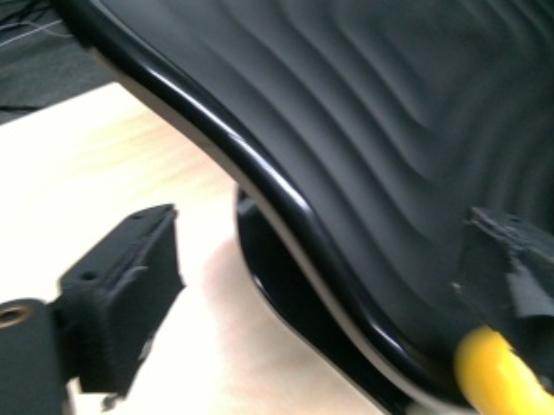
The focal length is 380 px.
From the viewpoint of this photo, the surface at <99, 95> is 410mm away.
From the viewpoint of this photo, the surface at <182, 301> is 283mm away.
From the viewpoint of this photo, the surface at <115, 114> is 394mm away.
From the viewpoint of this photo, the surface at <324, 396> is 244mm away.
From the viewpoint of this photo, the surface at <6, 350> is 57mm away.
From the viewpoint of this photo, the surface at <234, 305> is 280mm away.
